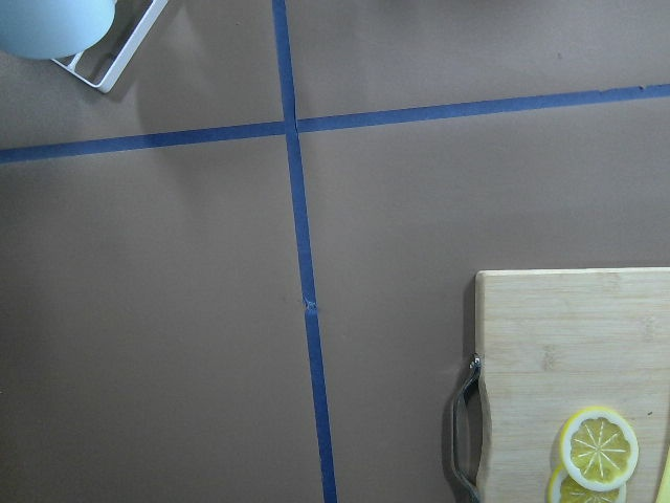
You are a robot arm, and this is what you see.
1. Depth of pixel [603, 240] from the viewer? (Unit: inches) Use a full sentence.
The depth of pixel [603, 240] is 15 inches.
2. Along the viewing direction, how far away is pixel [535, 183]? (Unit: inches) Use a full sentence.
Pixel [535, 183] lies at roughly 15 inches from the camera.
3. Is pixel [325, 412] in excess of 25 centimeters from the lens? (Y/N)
Y
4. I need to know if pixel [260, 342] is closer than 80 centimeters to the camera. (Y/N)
Y
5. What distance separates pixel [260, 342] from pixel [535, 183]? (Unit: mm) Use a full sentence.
The distance of pixel [260, 342] from pixel [535, 183] is about 243 millimeters.
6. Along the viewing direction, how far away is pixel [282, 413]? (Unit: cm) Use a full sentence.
Seen from the camera, pixel [282, 413] lies at a depth of 37 centimeters.
